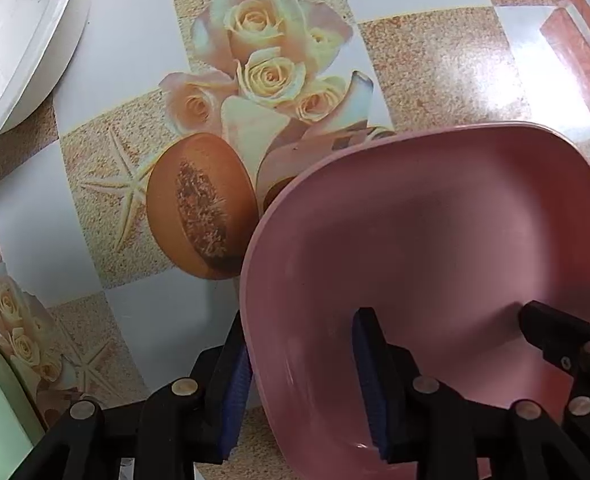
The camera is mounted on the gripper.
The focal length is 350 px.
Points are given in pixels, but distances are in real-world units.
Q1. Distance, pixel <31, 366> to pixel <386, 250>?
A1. 0.18 m.

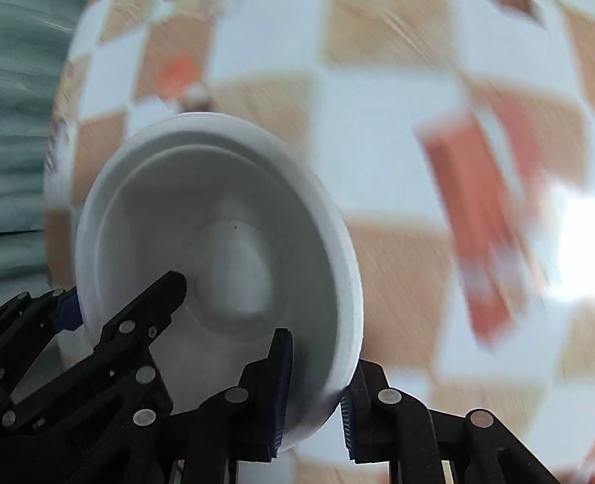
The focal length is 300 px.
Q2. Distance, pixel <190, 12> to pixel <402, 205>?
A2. 0.17 m.

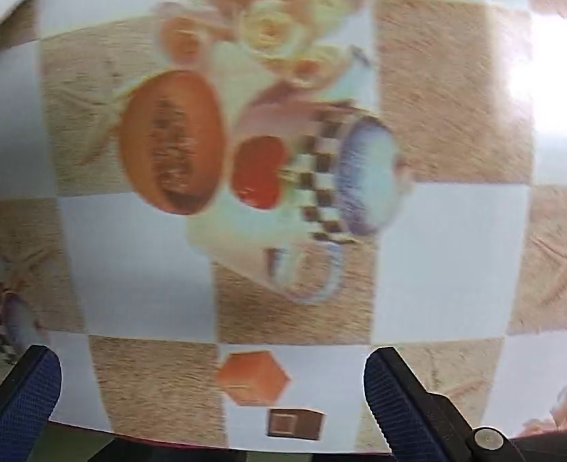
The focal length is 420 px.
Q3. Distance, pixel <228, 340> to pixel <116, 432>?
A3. 0.09 m.

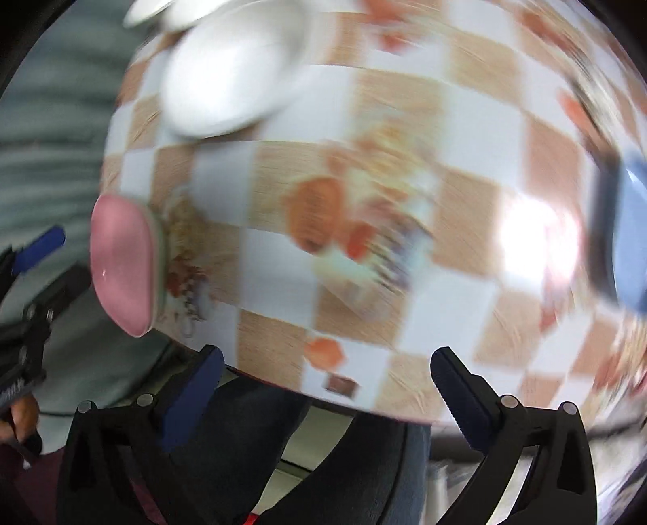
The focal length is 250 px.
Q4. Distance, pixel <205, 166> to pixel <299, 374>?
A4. 0.20 m.

